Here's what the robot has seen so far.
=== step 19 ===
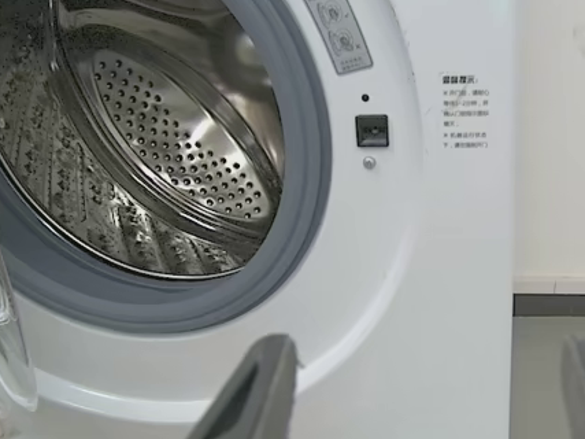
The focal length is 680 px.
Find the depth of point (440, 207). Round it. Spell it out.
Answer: forty-seven centimetres
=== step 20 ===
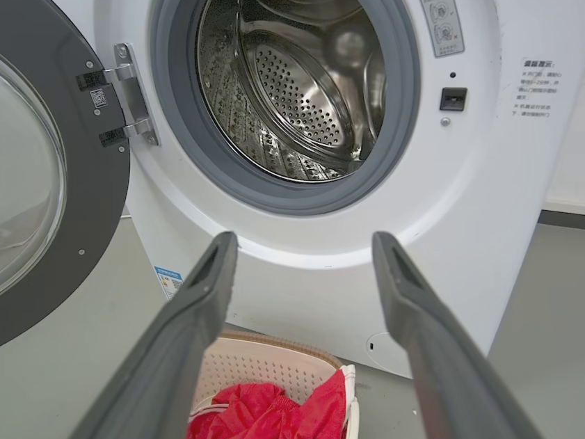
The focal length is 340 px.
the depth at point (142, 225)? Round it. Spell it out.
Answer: sixty-three centimetres
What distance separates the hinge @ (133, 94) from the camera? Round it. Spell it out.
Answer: forty-eight centimetres
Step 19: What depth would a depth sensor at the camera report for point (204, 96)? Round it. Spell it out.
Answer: ninety-two centimetres
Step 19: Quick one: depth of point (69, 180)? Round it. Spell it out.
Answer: eighty-nine centimetres
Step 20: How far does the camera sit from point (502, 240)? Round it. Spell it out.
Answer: thirty-seven centimetres
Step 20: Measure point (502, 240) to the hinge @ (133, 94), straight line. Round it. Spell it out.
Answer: fifty centimetres
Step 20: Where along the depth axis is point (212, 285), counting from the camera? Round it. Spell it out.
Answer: nine centimetres
